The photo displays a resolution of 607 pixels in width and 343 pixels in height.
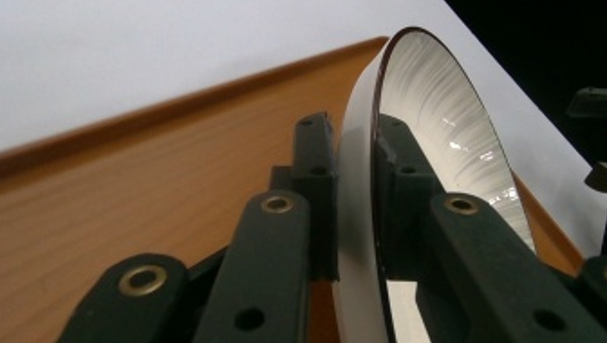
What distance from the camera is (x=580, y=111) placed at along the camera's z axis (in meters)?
0.32

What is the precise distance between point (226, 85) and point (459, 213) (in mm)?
154

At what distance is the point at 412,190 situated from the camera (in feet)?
0.27

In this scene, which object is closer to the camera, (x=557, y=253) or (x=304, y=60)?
(x=304, y=60)

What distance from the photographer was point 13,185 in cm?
14.0

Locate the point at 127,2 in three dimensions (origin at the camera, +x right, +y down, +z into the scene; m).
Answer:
(-0.094, -0.091, 0.210)

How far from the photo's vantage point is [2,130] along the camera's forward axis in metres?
0.15

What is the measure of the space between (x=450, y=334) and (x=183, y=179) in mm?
134

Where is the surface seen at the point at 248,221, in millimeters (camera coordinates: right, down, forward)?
(-10, 9, 73)

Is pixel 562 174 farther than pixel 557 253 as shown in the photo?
Yes

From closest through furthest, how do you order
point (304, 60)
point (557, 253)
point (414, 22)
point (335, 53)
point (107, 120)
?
point (107, 120)
point (304, 60)
point (335, 53)
point (557, 253)
point (414, 22)

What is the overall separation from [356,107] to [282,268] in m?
0.06

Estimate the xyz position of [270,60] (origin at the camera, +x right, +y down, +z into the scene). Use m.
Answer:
(-0.021, -0.071, 0.248)

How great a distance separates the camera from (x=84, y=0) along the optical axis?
0.643 ft

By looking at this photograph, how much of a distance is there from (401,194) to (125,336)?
0.06m

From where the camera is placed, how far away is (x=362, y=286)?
0.09m

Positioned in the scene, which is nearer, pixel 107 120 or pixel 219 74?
pixel 107 120

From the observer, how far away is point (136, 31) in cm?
20.4

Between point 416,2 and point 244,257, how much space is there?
43.7cm

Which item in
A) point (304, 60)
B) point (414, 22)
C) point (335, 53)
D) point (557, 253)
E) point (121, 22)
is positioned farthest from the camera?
point (414, 22)

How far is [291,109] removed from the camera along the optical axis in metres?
0.23

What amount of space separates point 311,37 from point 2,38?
0.597 feet

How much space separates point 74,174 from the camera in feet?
0.50
